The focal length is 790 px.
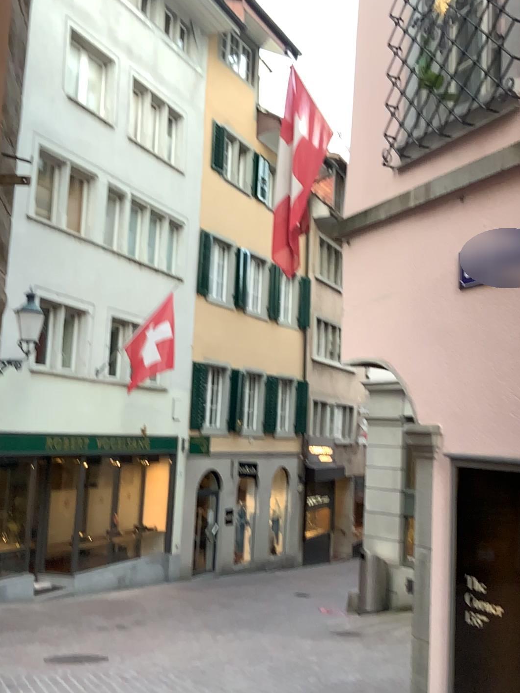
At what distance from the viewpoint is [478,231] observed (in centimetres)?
434

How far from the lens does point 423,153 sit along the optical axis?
480cm

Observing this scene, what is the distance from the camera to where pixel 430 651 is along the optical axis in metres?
4.39

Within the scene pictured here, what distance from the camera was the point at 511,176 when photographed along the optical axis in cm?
413

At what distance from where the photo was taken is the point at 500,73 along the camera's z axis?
13.9 ft

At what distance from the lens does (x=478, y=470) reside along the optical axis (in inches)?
163

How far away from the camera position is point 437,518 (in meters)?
4.46
